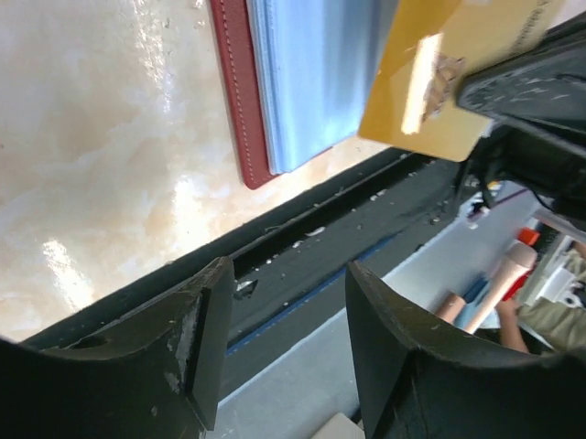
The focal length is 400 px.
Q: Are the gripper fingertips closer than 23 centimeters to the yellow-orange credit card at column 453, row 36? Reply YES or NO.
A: YES
